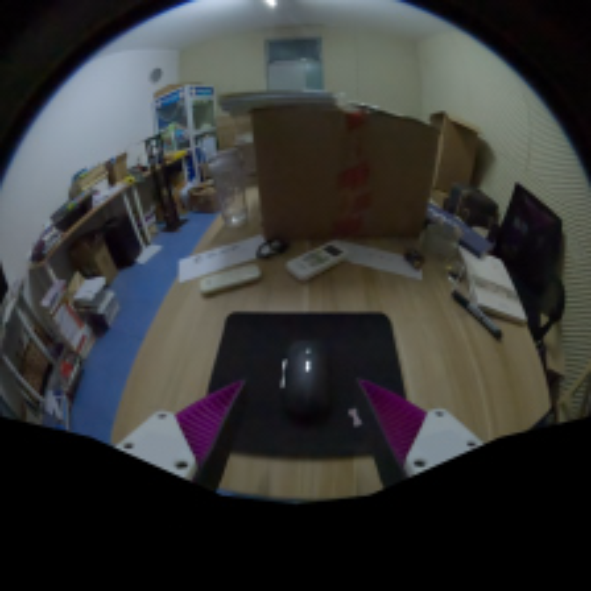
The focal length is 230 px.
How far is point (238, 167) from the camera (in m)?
0.485
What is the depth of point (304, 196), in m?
0.448
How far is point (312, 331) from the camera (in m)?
0.332
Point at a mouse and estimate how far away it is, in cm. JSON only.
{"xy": [307, 391], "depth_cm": 23.1}
